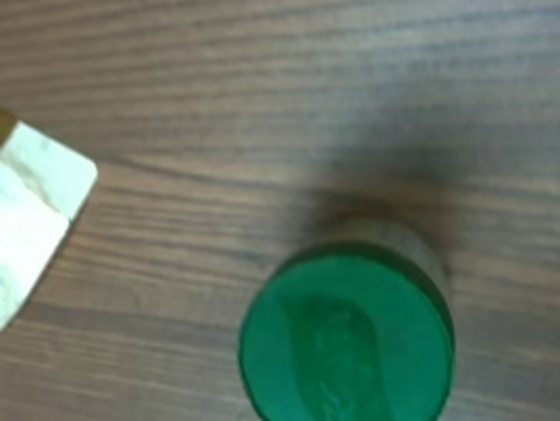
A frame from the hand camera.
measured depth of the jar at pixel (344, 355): 7.9 inches.
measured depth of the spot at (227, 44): 11.1 inches.
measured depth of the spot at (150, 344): 12.1 inches.
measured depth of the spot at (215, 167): 11.4 inches.
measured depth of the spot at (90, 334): 12.3 inches.
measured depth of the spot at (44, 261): 11.8 inches.
